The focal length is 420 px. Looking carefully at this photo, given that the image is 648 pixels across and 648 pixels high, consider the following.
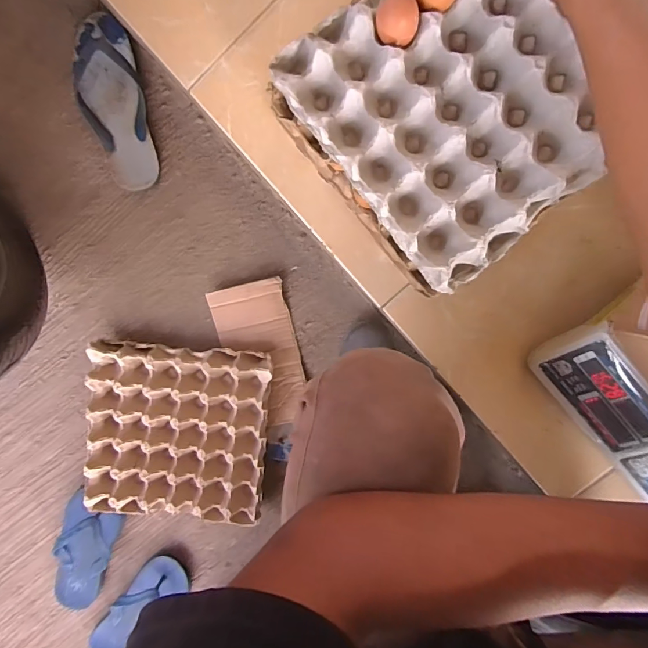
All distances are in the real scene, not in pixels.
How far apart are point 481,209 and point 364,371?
259mm

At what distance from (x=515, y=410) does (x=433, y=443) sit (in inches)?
16.23

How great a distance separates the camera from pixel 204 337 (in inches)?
28.40

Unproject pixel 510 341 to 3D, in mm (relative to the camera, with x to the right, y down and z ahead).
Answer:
(267, 25, 600)

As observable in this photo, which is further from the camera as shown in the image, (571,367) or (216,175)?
(216,175)

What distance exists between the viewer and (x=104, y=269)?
0.73m

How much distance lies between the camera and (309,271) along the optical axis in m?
0.71

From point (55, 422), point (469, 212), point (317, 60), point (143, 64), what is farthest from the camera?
point (55, 422)

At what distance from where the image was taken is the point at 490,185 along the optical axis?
41.5 cm

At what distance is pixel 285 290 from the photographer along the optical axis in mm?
713

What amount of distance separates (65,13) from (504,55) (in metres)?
0.70

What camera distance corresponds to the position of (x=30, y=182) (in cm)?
69.9

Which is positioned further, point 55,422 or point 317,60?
point 55,422

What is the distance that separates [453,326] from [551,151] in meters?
0.25

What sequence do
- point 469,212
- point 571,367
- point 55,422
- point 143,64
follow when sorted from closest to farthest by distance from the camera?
point 469,212, point 571,367, point 143,64, point 55,422

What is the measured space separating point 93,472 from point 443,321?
24.99 inches

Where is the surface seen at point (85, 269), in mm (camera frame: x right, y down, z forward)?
(-415, -96, 729)

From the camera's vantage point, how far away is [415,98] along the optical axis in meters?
0.41

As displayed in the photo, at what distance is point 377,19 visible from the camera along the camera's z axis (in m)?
0.40

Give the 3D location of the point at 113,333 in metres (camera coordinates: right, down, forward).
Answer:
(-0.371, 0.017, 0.738)

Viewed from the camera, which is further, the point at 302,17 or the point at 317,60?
the point at 302,17

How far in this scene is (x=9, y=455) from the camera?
0.78 m

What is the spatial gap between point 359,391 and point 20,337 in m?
0.52
